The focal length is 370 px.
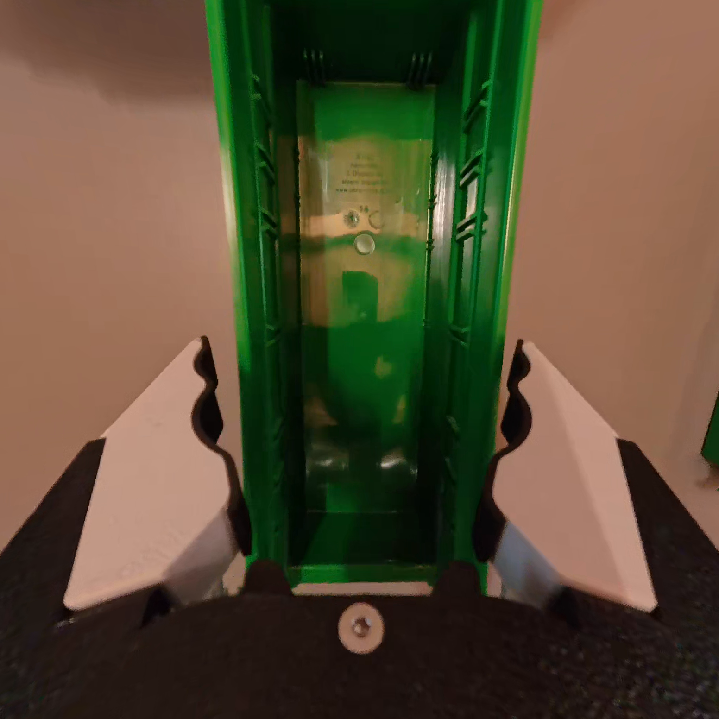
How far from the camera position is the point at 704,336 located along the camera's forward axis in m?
0.28

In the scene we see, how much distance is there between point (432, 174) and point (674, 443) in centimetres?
29.1

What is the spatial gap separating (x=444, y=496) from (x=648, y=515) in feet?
0.41

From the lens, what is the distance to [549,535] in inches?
2.52

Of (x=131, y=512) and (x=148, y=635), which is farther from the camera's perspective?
(x=131, y=512)

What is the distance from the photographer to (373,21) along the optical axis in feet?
0.55

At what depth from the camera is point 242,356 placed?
0.468 feet

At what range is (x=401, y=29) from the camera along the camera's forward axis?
0.17 meters

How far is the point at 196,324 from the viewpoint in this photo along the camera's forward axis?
282mm

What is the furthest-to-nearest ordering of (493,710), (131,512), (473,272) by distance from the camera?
(473,272) → (131,512) → (493,710)

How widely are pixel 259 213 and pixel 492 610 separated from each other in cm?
14.7

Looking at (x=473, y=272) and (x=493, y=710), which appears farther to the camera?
(x=473, y=272)

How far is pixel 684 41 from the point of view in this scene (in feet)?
0.82

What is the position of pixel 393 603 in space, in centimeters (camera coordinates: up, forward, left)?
(-3.5, 5.2, -0.5)

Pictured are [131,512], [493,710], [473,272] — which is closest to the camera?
[493,710]

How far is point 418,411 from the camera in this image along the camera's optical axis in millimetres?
228

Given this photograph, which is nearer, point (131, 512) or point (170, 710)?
point (170, 710)

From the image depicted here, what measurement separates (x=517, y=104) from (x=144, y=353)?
0.916 ft

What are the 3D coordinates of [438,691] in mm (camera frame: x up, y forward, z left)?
(-40, 43, -9)

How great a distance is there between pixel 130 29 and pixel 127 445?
0.30m

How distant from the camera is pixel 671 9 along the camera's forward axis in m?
0.25

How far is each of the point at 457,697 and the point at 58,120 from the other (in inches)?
14.16

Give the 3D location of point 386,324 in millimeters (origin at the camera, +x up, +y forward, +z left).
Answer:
(20, 218, -16)
